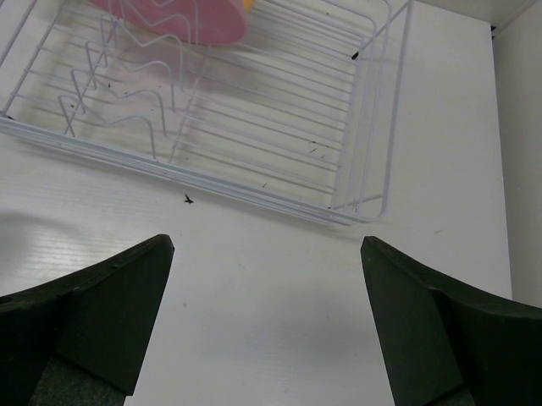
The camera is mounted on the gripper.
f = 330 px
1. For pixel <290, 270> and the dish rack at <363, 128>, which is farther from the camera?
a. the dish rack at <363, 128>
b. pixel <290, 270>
a. the dish rack at <363, 128>
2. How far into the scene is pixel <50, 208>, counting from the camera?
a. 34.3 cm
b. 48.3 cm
a. 34.3 cm
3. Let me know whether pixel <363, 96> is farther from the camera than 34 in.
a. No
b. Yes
a. No
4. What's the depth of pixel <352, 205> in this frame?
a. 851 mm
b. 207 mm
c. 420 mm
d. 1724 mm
c. 420 mm
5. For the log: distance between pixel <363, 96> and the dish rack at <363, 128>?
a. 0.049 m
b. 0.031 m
a. 0.049 m
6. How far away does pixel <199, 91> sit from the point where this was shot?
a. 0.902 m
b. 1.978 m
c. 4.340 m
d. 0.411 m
d. 0.411 m
